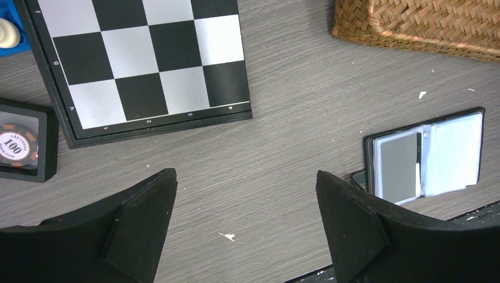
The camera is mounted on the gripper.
forward reach from the fingertips to the woven tray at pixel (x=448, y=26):
18.8 centimetres
forward reach from the fingertips to the chessboard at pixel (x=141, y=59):
10.0 centimetres
hand lateral shift for the woven tray:
21.9 centimetres to the right
the chessboard left-right relation to gripper:
left
